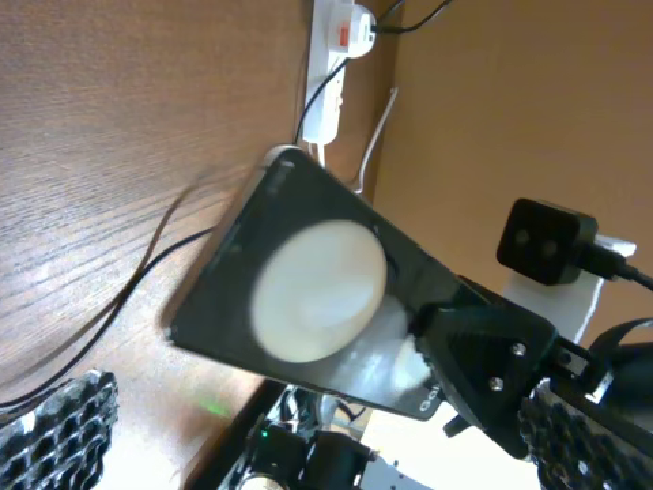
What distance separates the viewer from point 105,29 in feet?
0.799

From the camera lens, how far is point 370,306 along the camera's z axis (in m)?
0.174

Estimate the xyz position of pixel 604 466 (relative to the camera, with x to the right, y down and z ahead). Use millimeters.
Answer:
(48, 38, 75)

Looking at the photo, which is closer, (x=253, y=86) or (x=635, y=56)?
(x=253, y=86)

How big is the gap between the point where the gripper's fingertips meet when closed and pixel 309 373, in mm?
75

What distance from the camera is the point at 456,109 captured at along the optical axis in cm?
81.7

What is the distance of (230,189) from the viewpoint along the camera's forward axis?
1.331ft

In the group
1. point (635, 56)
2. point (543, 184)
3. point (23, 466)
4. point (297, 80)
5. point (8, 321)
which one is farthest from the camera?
point (543, 184)

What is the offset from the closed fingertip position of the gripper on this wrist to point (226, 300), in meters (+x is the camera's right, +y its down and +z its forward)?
(-0.031, -0.017, 0.042)

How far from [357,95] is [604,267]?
515mm

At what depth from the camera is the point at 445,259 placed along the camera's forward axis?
3.048ft

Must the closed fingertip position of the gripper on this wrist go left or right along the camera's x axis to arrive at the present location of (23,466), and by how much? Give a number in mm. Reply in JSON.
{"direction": "left", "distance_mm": 48}

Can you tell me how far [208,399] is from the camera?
473 mm

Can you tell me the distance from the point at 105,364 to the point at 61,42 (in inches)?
8.15

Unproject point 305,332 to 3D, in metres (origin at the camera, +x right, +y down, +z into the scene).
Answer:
(-0.008, 0.032, 0.160)

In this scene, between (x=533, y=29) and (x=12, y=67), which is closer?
(x=12, y=67)

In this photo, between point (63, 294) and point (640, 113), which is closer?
point (63, 294)

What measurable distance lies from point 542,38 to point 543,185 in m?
0.248

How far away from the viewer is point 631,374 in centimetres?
26.6

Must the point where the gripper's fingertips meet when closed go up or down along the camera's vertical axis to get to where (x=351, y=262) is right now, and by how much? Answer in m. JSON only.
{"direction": "up", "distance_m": 0.028}

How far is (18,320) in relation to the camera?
23.9 centimetres

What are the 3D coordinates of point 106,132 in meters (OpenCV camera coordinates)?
(-0.130, -0.067, 0.262)

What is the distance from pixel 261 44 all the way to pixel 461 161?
55.2 cm

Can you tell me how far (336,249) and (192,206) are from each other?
23.6 centimetres

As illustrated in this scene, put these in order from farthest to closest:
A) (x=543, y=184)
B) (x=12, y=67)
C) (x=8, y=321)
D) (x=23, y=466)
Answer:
(x=543, y=184)
(x=8, y=321)
(x=12, y=67)
(x=23, y=466)

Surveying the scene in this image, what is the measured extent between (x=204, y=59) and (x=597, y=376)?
323 millimetres

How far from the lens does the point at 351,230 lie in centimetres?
15.4
